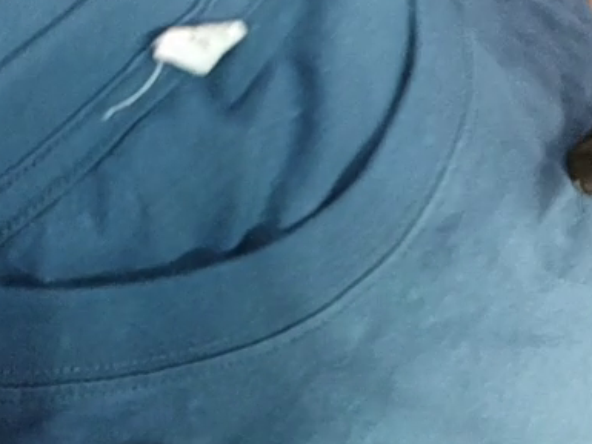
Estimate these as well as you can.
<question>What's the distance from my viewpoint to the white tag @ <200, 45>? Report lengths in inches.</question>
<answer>Roughly 4.2 inches</answer>
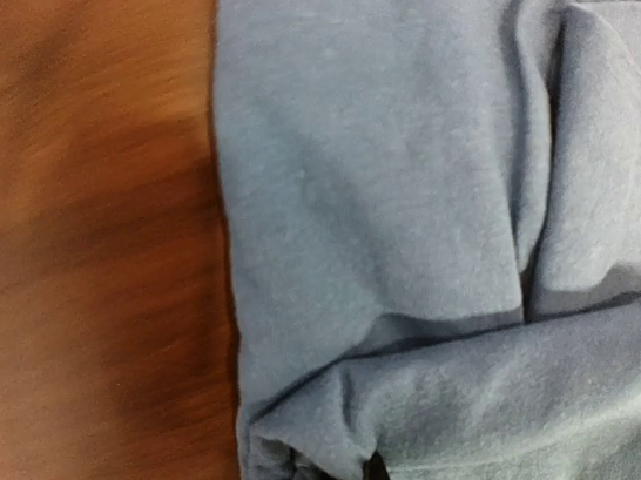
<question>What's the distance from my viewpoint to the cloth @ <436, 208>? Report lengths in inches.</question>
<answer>Roughly 3.6 inches</answer>
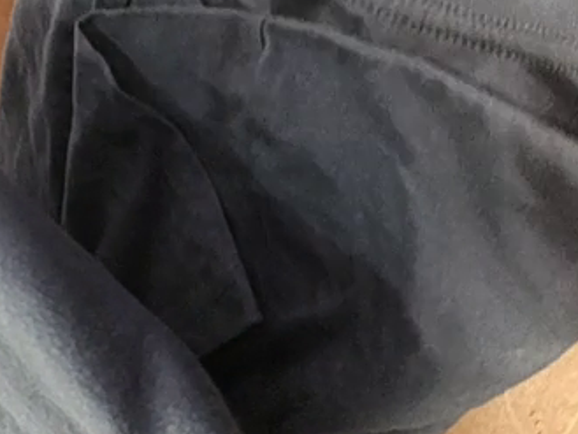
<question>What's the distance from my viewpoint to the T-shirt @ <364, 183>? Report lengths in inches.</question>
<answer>Roughly 5.9 inches</answer>
